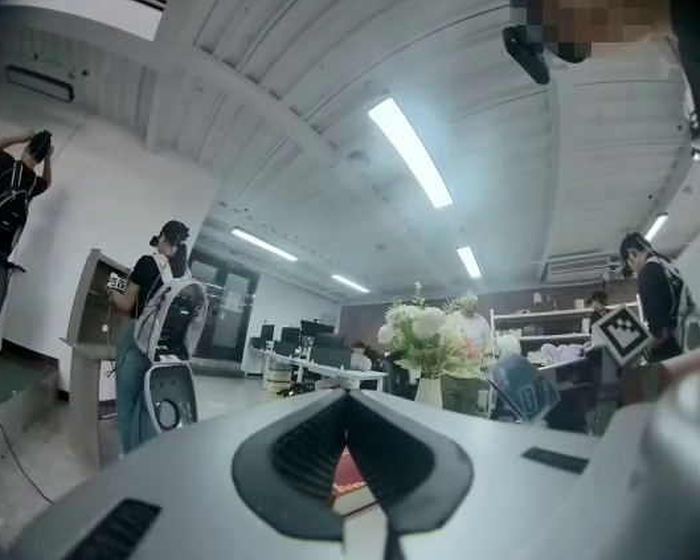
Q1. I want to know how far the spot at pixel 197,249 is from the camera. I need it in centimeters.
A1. The camera is 382.9 cm from the spot at pixel 197,249.

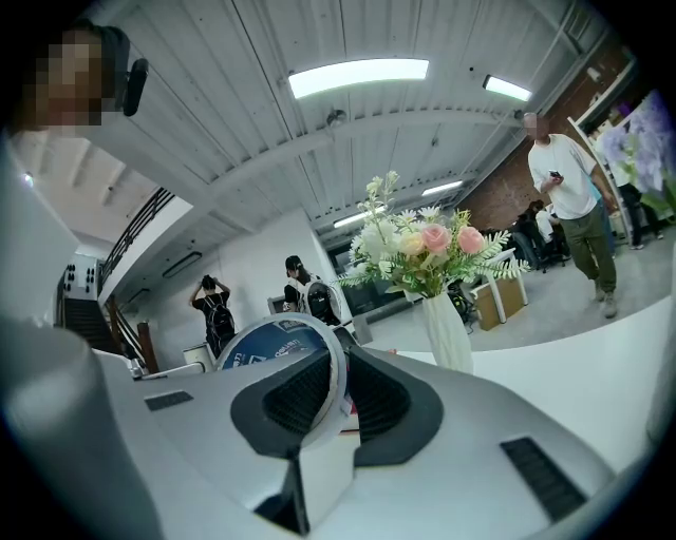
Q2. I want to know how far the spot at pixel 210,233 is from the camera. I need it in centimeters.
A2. The camera is 246.9 cm from the spot at pixel 210,233.

